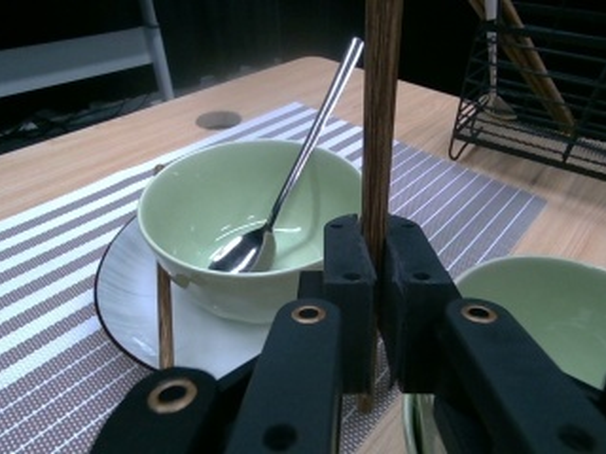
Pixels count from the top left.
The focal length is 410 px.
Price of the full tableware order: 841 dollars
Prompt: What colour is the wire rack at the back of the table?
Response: The wire rack is black.

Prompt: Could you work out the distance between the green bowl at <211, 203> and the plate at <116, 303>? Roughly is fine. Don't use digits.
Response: Eight centimetres

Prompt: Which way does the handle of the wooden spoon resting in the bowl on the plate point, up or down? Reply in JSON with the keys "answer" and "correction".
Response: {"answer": "up", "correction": "The spoon in the bowl is shiny metal, not wooden."}

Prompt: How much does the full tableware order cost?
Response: The full tableware order costs 841 dollars.

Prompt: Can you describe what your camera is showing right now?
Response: My black gripper is holding a brown wooden stick upright over a table set with pale green bowls, a plate, a metal spoon and a striped placemat, with a black wire rack behind.

